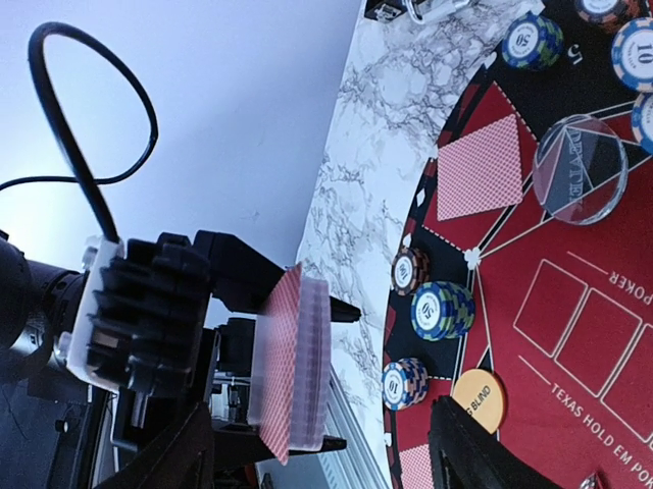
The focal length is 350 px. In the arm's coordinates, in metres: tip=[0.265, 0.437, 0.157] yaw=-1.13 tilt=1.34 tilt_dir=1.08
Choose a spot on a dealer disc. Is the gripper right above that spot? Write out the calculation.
Dealer disc: at (480, 392)
Going straight down, the gripper lands at: (575, 379)
Error right in the picture ≈ -0.071 m
Error up in the picture ≈ 0.002 m
Picture right, in the arm's axes = (cos(yaw), sin(yaw)) = (cos(-1.13), sin(-1.13)) = (0.427, -0.904)
Picture up, in the arm's axes = (-sin(yaw), cos(yaw)) = (0.904, 0.427)
Move = error right × picture right + error up × picture up = -0.071 × (0.427, -0.904) + 0.002 × (0.904, 0.427) = (-0.029, 0.065) m
Goal = tip + move = (0.265, 0.437) + (-0.029, 0.065) = (0.236, 0.502) m
Distance to move = √((-0.029)² + 0.065²) = 0.071 m
Lined up (within 0.02 m)? 0.071 ≥ 0.02, so no
